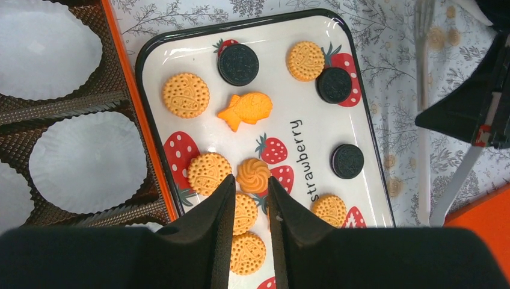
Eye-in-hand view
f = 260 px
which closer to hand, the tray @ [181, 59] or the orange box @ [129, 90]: orange box
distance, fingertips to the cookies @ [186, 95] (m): 0.160
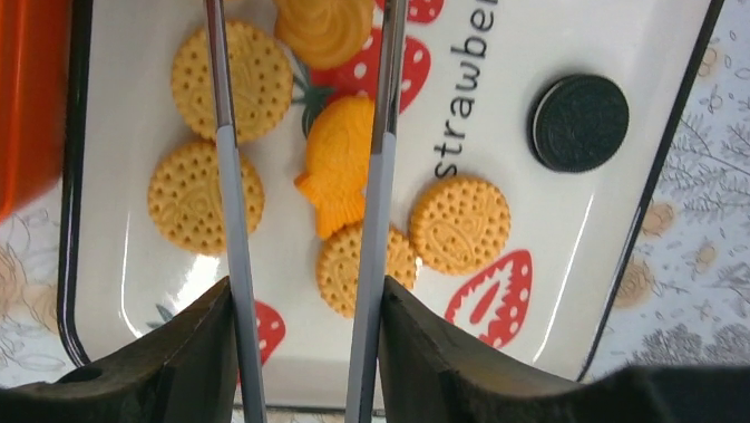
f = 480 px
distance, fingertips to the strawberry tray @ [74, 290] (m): 0.113
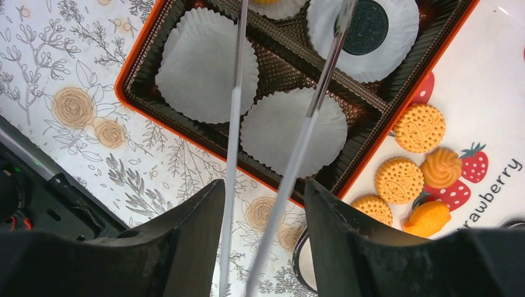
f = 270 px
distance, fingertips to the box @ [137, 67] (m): 0.141
